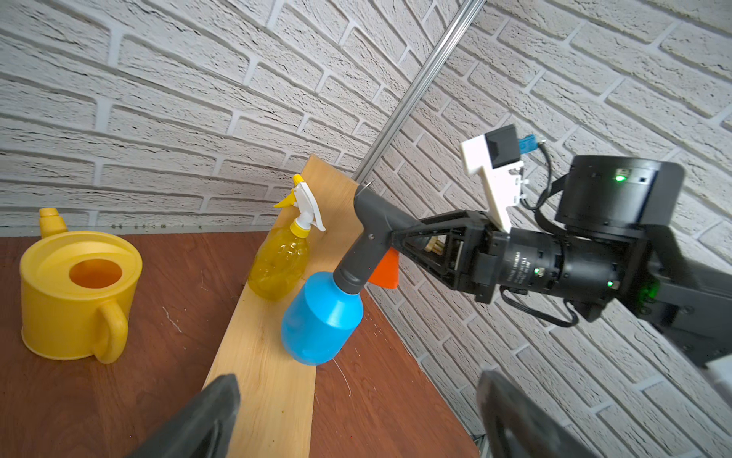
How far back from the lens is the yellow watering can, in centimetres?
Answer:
about 28.6 centimeters
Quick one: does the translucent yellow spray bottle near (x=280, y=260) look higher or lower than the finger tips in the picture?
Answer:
higher
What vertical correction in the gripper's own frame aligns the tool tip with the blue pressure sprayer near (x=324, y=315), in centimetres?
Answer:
down: 14.1 centimeters
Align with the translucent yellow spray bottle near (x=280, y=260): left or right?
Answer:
left
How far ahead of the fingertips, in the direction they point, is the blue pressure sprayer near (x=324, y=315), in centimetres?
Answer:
about 18.3 centimeters
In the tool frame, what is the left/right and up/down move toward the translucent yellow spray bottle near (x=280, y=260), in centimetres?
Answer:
left: 13.1 centimeters, down: 13.6 centimeters
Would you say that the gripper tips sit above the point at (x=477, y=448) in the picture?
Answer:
yes
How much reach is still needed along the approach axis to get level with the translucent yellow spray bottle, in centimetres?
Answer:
about 29.9 centimeters
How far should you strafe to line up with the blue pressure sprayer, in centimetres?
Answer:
left: 4.5 centimeters
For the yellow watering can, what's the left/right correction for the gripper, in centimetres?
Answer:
left: 31.3 centimeters
